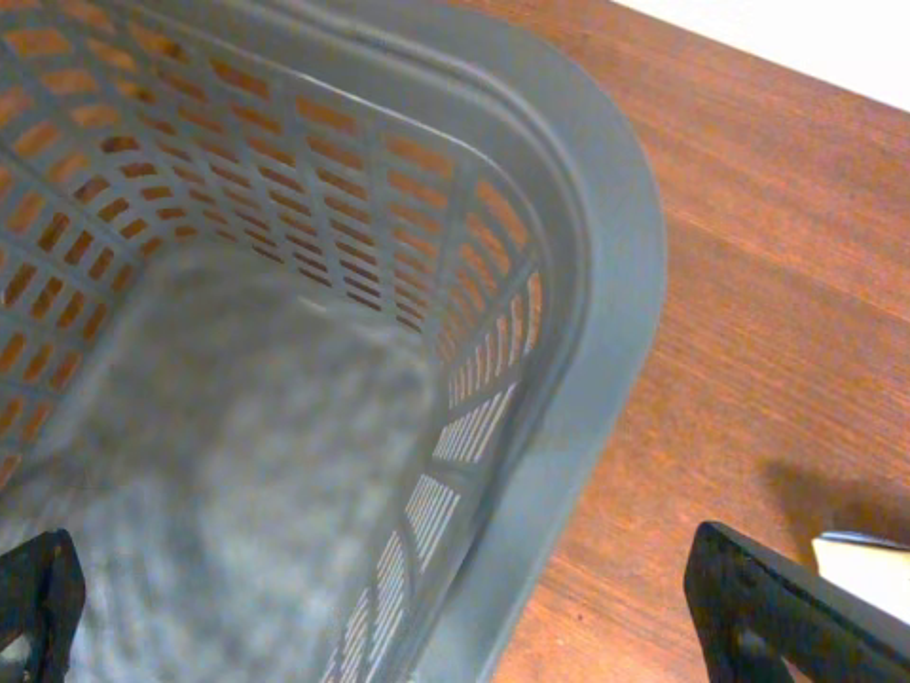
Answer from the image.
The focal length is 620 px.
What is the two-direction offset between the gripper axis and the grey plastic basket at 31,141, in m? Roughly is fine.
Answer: left 0.18 m and up 0.03 m
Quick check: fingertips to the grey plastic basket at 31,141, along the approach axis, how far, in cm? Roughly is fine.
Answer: 24 cm
